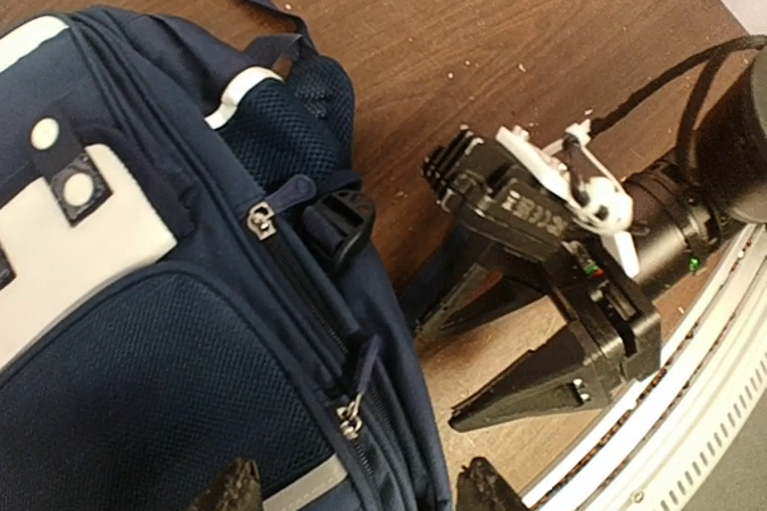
How far forward along the gripper's axis does the bag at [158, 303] sit relative to the gripper's fingertips? Answer: 2.8 inches
The bag: left or right of the hand? Answer: Left
